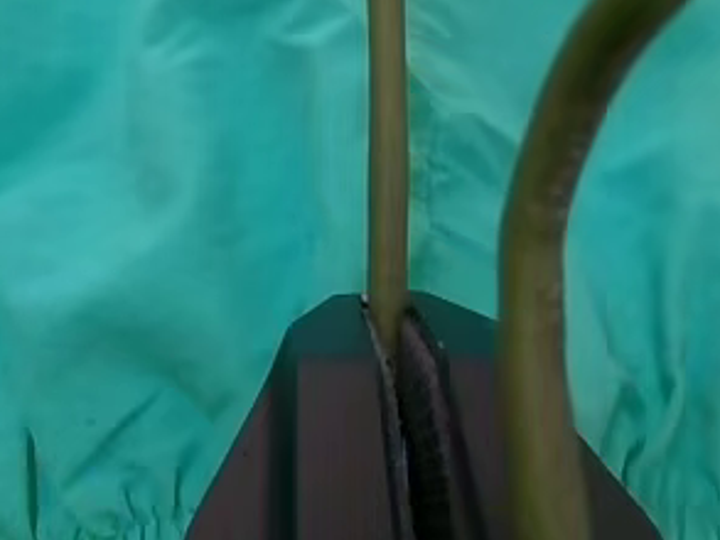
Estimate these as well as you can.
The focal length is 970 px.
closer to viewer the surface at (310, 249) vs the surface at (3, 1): the surface at (310, 249)
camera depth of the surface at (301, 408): 7.3 centimeters
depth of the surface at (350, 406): 7.3 centimeters
